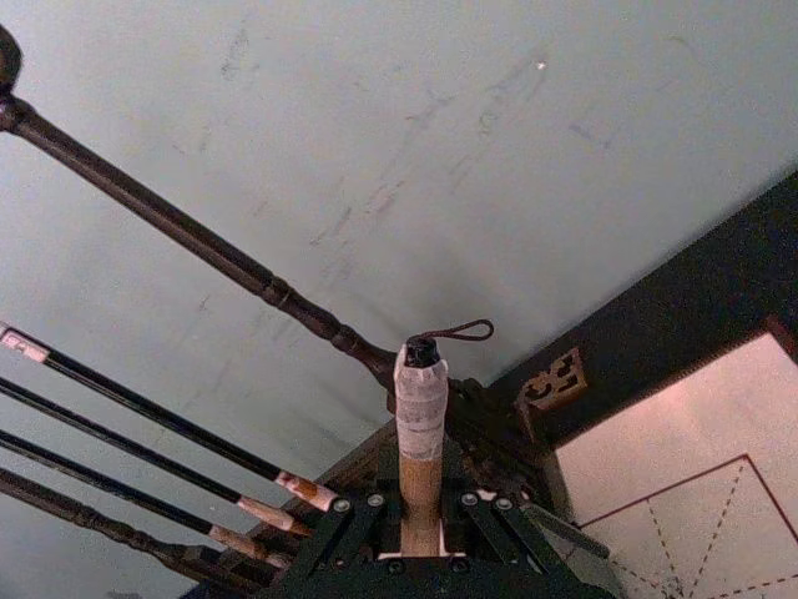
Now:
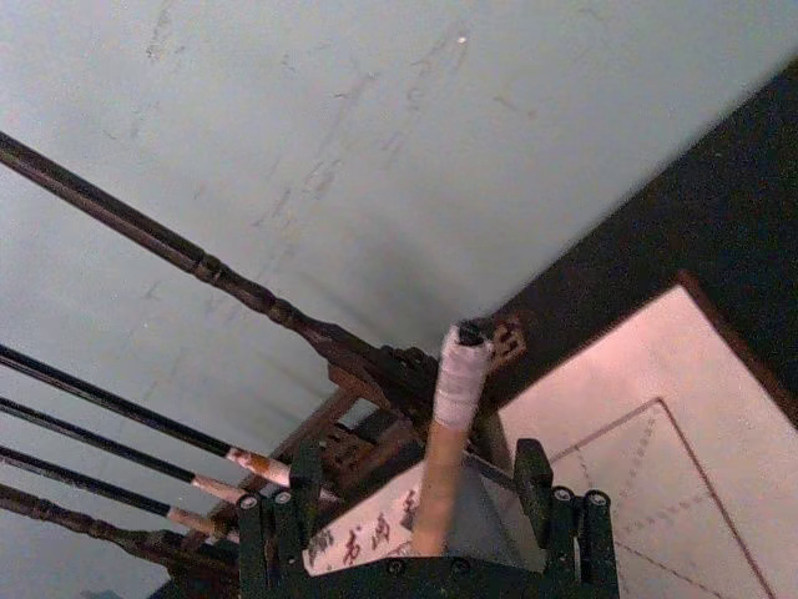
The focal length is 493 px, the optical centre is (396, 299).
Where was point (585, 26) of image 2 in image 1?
[673, 55]
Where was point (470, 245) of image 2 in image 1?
[531, 274]
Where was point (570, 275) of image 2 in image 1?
[637, 311]
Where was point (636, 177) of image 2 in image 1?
[713, 213]
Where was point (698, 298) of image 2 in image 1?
[790, 350]
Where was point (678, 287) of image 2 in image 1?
[767, 335]
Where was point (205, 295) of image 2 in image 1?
[256, 308]
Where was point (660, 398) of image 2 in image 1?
[746, 455]
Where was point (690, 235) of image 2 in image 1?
[778, 278]
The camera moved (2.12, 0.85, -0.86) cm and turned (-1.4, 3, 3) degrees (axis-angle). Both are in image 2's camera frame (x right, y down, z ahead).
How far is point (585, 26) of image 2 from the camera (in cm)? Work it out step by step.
In image 1: (673, 55)
Lens distortion: small
Corrected for the turn = (673, 55) rotated by (1.4, -3, -3) degrees = (630, 33)
Parallax in x = 630 − 585 = 45 px
Pixels from centre = 630 − 396 = 234 px
Depth = (focal length × move right − pixels from centre × move ahead) / parallax = (493 × 2.12 − 234 × (-0.86)) / 45 = (1045.16 − (-201.24)) / 45 = 1246.4 / 45 = 27.7 cm
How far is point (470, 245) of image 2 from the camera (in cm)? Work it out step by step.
In image 1: (531, 274)
Lens distortion: small
Corrected for the turn = (531, 274) rotated by (1.4, -3, -3) degrees = (502, 256)
Parallax in x = 502 − 470 = 32 px
Pixels from centre = 502 − 396 = 106 px
Depth = (focal length × move right − pixels from centre × move ahead) / parallax = (493 × 2.12 − 106 × (-0.86)) / 32 = (1045.16 − (-91.16)) / 32 = 1136.32 / 32 = 35.5 cm
